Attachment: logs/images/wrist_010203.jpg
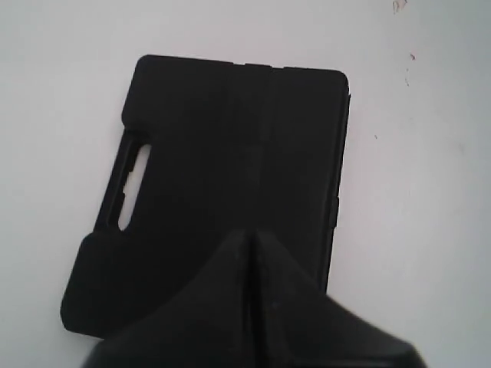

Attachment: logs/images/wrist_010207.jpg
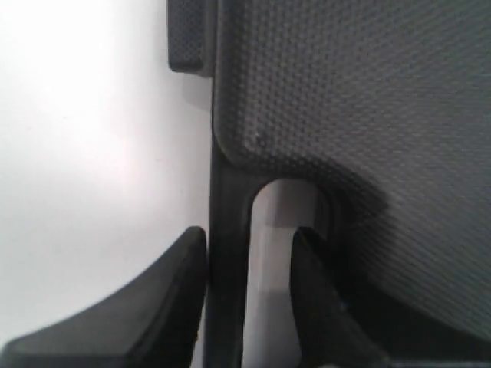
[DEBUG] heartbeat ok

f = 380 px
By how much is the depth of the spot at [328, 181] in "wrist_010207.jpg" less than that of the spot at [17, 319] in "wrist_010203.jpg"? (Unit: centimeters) 29 centimeters
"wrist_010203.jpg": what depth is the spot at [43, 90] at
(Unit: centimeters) Approximately 46 centimeters
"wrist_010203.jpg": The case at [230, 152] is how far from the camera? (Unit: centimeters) Approximately 34 centimeters
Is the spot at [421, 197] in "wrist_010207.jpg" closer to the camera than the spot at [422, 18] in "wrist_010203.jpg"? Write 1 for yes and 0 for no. 1
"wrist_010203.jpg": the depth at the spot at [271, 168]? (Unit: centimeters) Approximately 33 centimeters
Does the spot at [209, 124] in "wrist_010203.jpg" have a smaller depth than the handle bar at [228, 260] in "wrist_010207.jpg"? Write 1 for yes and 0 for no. 0
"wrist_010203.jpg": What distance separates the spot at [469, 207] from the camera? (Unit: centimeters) Approximately 35 centimeters
